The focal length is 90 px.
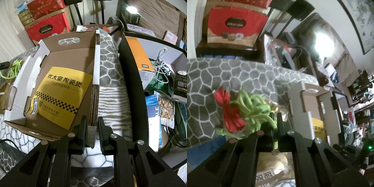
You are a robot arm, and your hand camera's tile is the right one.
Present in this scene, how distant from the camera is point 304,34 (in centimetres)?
79.6

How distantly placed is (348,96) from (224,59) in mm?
2112

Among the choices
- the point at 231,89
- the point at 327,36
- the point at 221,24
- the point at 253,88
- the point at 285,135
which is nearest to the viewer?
the point at 285,135

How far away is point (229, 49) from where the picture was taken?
17.20 inches

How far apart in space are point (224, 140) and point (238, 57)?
0.65 m

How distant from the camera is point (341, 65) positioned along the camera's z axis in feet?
3.64

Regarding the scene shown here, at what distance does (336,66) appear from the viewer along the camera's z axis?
3.816 feet

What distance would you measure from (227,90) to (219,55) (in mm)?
490

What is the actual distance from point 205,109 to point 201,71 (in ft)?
0.31

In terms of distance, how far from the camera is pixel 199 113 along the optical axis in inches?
4.64

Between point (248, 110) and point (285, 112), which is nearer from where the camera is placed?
point (248, 110)

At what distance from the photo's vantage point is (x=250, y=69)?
0.731 feet

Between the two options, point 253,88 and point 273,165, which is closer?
point 273,165

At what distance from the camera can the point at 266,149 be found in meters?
0.07

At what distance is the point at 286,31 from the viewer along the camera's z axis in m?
0.88

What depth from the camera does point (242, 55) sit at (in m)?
0.55

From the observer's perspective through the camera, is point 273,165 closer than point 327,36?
Yes

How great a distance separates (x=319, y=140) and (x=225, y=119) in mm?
140

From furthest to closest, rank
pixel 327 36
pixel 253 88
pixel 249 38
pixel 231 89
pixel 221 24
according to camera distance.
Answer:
1. pixel 327 36
2. pixel 249 38
3. pixel 221 24
4. pixel 253 88
5. pixel 231 89

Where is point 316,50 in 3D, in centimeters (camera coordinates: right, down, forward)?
(28.5, -32.6, 59.1)

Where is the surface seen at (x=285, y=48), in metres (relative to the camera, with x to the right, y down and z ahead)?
(0.051, -0.370, 0.675)

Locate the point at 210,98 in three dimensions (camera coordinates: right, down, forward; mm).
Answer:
(-145, 10, 142)

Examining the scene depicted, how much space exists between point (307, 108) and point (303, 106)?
0.295 ft
